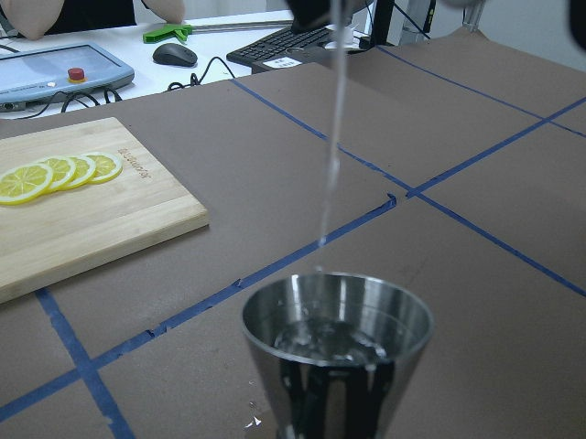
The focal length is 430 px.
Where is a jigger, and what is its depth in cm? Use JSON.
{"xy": [339, 340], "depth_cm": 13.6}
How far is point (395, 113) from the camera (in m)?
0.700
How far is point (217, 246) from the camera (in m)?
0.411
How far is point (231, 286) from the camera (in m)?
0.373
